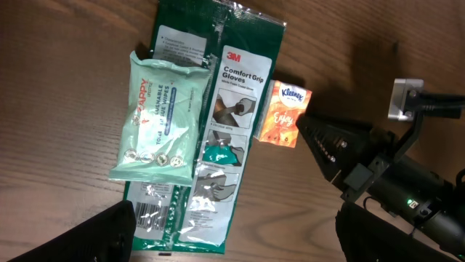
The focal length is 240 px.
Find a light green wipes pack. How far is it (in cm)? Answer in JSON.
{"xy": [167, 86], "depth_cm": 22.6}
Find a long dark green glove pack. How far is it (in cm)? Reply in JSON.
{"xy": [219, 36], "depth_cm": 25.1}
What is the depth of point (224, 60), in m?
0.26
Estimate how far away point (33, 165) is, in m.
0.24
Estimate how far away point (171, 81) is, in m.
0.23
